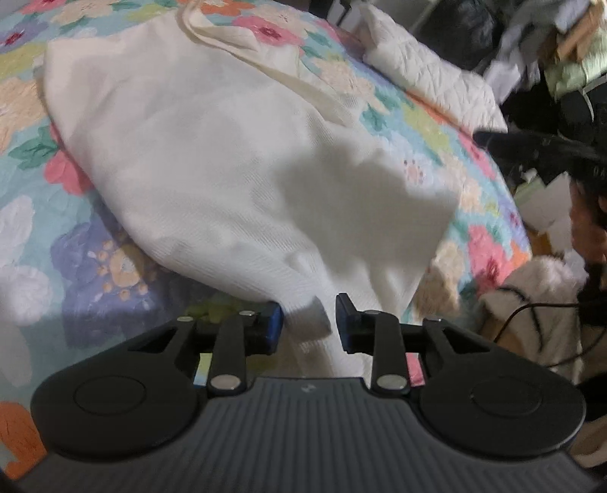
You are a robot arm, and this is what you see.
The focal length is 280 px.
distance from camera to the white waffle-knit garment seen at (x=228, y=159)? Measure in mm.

231 millimeters

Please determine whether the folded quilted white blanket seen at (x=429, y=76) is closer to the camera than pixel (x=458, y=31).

yes

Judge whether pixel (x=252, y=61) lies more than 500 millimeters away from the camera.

no

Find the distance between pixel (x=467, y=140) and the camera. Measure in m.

0.637 meters

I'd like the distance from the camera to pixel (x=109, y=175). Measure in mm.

183 millimeters

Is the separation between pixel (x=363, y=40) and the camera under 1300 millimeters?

yes

